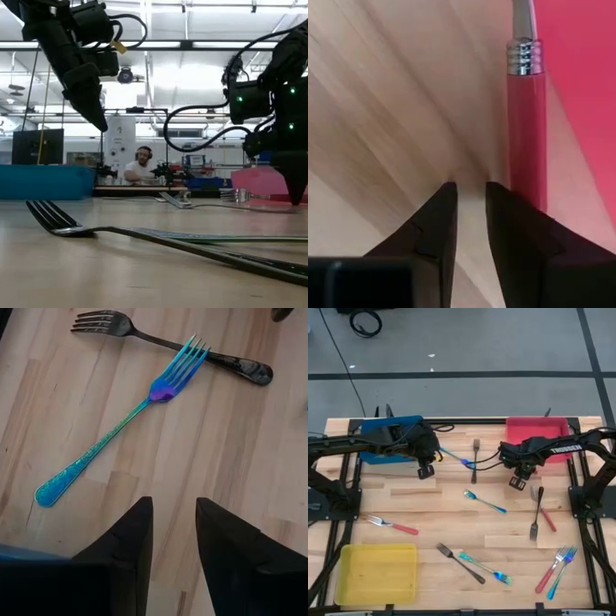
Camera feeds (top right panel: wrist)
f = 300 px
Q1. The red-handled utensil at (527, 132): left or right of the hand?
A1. right

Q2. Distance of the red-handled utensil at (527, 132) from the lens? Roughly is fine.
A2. about 10 cm

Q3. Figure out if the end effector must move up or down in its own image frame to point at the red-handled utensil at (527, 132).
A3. up

